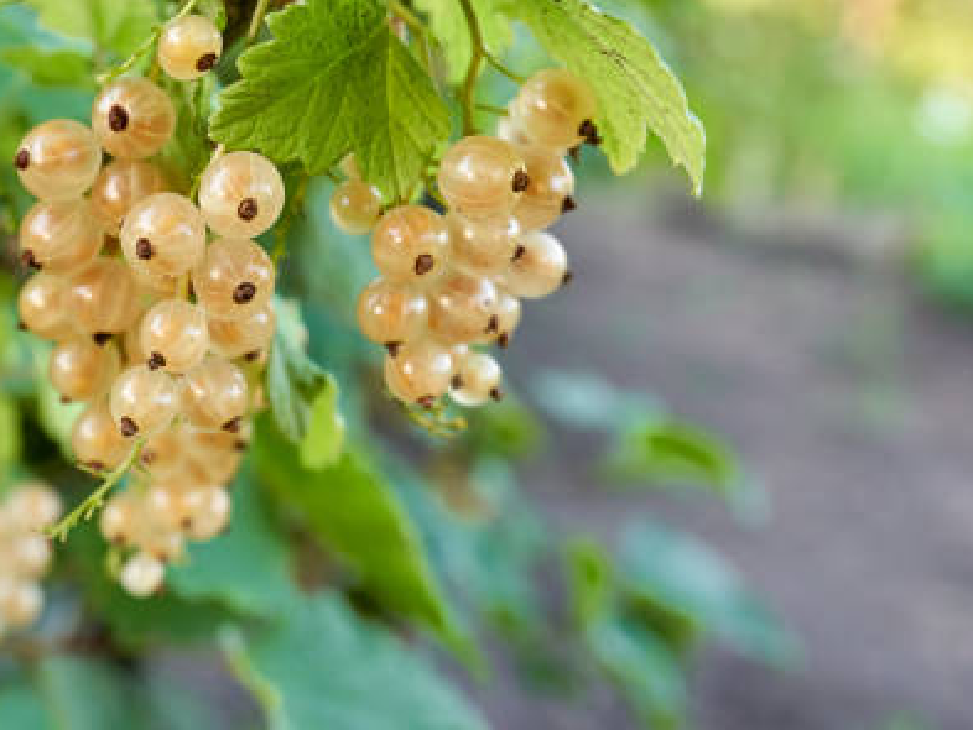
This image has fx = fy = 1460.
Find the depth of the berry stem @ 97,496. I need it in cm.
14.9 centimeters from the camera.

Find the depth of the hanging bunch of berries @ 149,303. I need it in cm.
16.7 centimeters from the camera.

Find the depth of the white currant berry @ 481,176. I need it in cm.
15.1 centimeters from the camera.

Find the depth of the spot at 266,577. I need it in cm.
29.9 centimeters from the camera.

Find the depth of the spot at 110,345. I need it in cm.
16.6 centimeters from the camera.

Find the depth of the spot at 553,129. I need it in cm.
16.2 centimeters from the camera.

